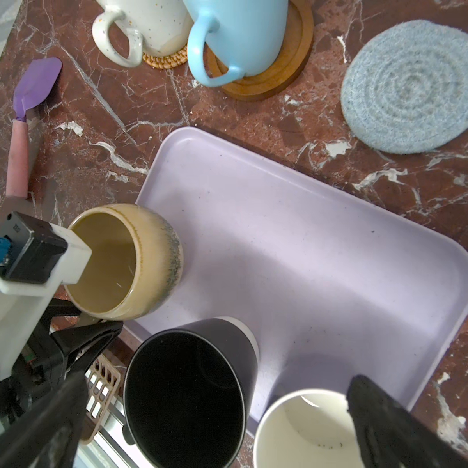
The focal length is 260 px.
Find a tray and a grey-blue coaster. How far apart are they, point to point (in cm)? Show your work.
Tray: pixel (346, 285), depth ≈ 23.5 cm
Grey-blue coaster: pixel (414, 91), depth ≈ 22.4 cm
Offset in the image plane ≈ 16.4 cm
Depth offset = 23.5 - 22.4 = 1.1 cm
Total distance = √(offset in the image plane² + depth offset²) = √(16.4² + 1.1²) = 16.4 cm
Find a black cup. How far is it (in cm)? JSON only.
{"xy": [190, 376], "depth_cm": 25.4}
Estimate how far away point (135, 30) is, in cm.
26.7
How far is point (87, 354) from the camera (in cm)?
24.0
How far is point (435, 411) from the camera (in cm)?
20.9
